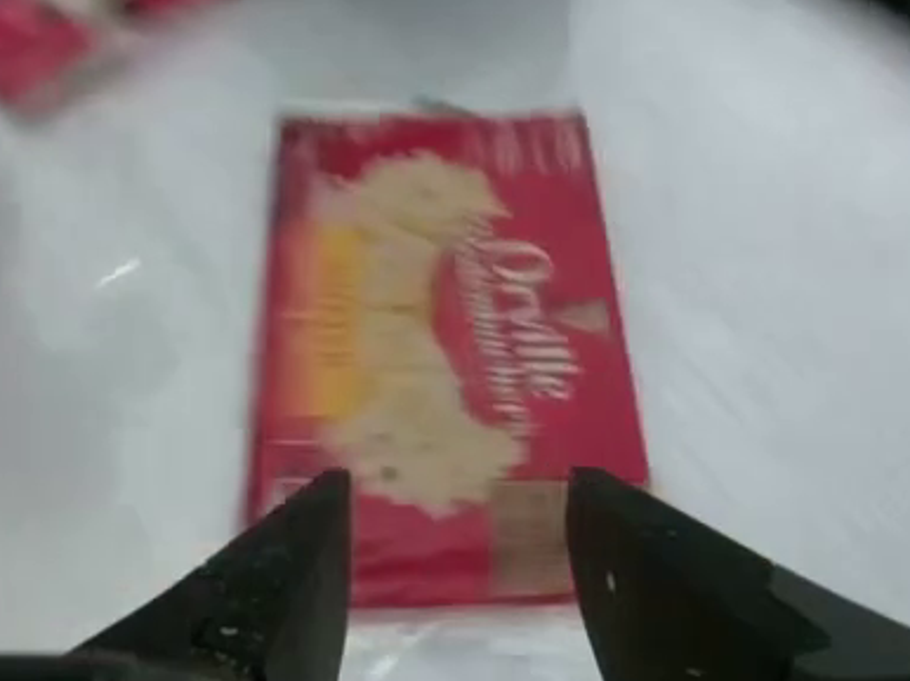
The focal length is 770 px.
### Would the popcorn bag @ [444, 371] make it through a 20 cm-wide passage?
yep

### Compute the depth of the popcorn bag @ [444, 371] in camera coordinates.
203 mm

